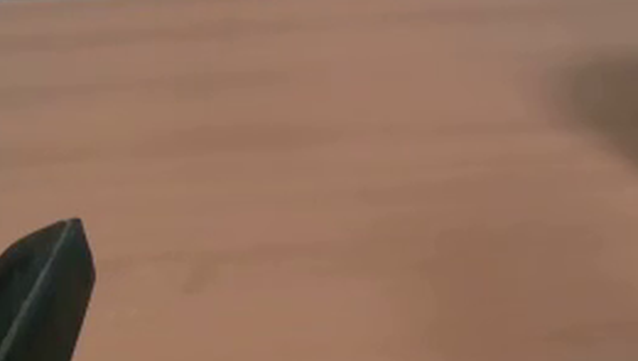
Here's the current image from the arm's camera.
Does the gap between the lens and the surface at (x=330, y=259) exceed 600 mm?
No.
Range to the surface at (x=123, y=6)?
About 859 mm.
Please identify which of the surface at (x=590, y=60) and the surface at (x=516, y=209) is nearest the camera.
The surface at (x=516, y=209).
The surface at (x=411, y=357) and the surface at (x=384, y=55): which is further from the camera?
The surface at (x=384, y=55).
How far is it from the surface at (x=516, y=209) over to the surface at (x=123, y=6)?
About 508 mm.
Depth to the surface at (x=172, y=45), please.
About 772 mm.
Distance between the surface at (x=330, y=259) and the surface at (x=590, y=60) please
About 365 mm.
